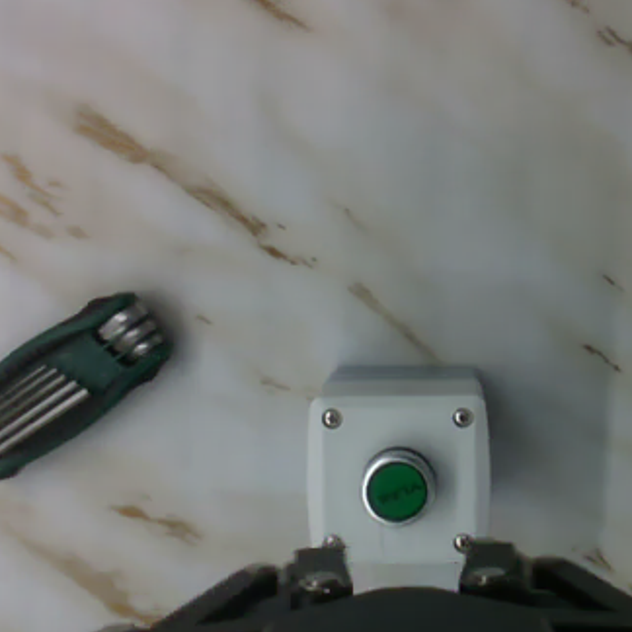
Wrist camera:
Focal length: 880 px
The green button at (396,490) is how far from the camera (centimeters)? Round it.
33
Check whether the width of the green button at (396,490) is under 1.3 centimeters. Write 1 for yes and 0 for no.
0
